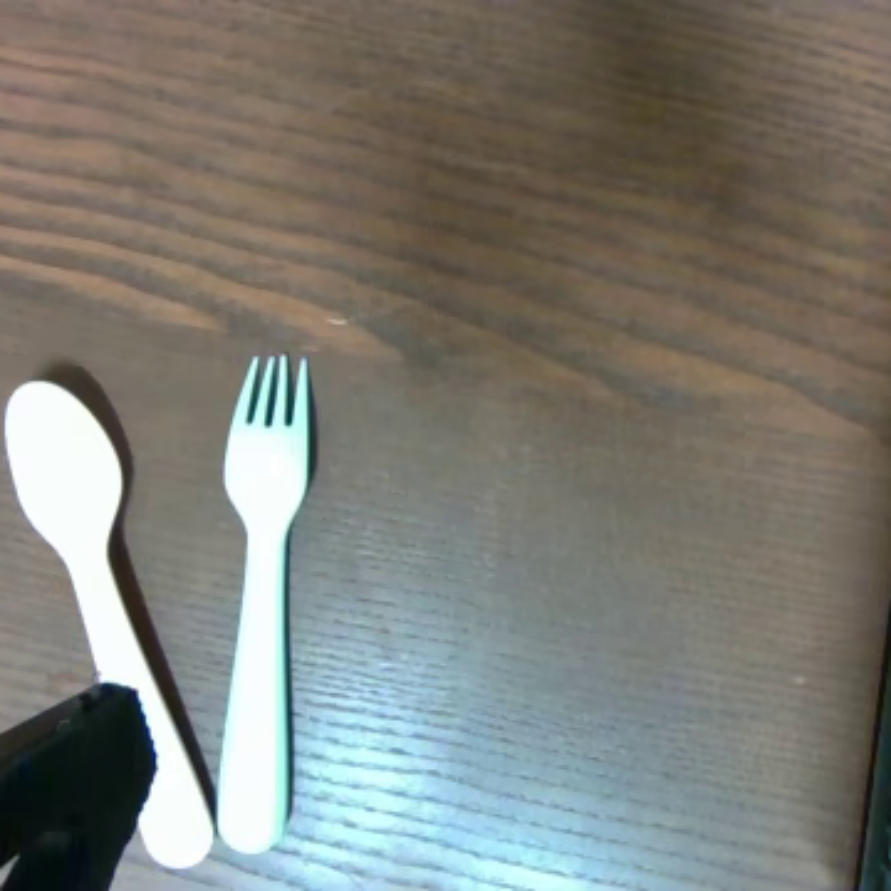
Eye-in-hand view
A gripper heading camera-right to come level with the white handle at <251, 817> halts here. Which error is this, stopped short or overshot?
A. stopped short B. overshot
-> B
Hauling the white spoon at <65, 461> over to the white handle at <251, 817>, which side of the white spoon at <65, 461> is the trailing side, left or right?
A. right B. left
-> B
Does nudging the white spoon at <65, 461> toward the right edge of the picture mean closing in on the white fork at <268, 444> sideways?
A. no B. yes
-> B
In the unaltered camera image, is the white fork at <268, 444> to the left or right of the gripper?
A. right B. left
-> B
